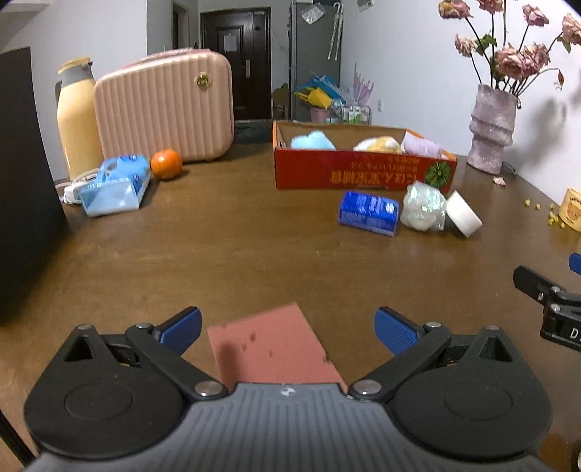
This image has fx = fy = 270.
the tissue pack near (x=374, y=214) longest visible dimension - 3 inches.
the tissue pack near (x=374, y=214)/the orange closer to camera - The tissue pack.
Euclidean distance the tissue pack near (x=374, y=214) to the orange near (x=166, y=163) - 15 inches.
